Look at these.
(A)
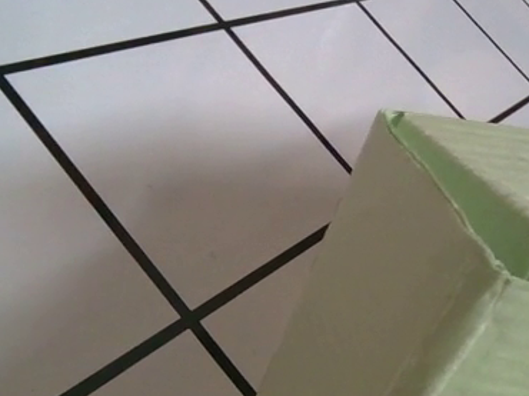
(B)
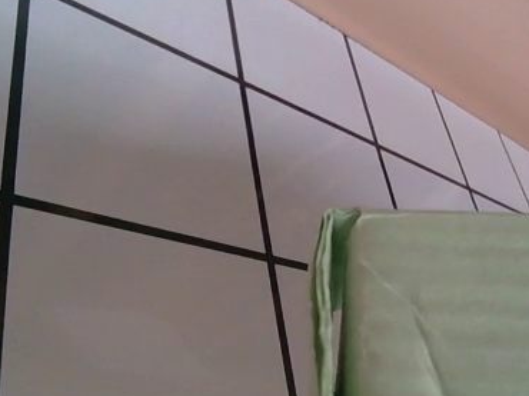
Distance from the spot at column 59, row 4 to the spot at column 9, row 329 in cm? About 14cm apart.
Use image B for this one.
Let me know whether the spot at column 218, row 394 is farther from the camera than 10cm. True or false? true
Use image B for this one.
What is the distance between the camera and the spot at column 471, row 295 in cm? The spot at column 471, row 295 sits about 6cm away.
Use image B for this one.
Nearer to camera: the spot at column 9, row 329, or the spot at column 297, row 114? The spot at column 9, row 329 is closer to the camera.
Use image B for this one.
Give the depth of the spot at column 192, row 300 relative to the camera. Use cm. Maybe 20cm.
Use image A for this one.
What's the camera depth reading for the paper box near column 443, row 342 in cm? 7cm.
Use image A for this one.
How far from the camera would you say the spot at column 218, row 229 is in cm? I'd say 19cm.
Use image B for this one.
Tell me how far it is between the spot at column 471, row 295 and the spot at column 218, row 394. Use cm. Roughly 14cm.
